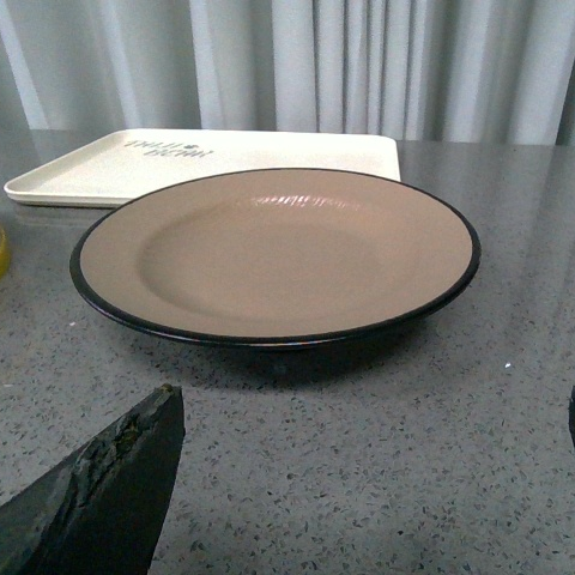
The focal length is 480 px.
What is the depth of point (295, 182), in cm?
36.1
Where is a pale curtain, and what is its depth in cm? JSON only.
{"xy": [338, 59], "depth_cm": 63.9}
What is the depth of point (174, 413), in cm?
9.4
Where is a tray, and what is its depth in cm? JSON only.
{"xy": [201, 162], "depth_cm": 57.6}
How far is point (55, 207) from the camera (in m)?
0.444
